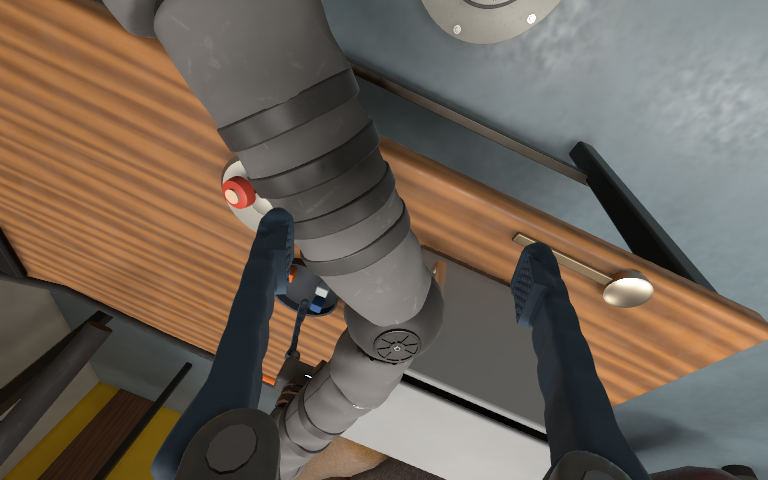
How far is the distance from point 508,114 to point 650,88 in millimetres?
480

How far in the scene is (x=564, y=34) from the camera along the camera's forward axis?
3.552 ft

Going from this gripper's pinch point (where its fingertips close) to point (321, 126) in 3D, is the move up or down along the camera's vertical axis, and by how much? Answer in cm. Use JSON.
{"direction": "up", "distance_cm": 7.0}

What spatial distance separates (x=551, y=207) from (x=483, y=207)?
3.733ft

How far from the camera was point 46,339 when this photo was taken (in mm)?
3454

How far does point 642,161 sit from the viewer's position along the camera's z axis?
1.265m

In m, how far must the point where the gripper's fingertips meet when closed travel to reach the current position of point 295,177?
0.077

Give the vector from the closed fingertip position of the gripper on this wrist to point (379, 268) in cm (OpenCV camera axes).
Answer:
(-1.6, 1.6, 5.1)

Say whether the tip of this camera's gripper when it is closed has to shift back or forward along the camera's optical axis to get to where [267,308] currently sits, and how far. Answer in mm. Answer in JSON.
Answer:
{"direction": "back", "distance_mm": 66}

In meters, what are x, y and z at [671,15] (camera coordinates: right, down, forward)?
(0.930, -0.726, 0.996)

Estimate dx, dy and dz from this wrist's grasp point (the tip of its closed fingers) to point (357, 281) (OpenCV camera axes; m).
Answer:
(-0.032, 0.026, 0.052)

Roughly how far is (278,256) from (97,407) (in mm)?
6426

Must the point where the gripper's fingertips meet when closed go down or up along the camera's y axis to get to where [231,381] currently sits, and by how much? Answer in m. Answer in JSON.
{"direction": "down", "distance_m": 0.030}

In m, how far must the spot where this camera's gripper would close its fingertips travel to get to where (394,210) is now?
0.057

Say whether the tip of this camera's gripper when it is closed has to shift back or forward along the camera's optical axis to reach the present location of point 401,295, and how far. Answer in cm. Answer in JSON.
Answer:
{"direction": "forward", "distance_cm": 7.0}

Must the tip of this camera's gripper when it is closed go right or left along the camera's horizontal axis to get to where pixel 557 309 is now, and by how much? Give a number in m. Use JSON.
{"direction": "right", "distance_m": 0.057}

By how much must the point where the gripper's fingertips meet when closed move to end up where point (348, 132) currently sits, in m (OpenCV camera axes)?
(-0.034, -0.070, 0.009)

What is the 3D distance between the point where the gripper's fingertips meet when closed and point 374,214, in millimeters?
45

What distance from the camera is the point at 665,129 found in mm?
1182

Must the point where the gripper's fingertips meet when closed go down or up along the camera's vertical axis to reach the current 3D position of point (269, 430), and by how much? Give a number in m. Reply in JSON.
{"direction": "down", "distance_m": 0.035}
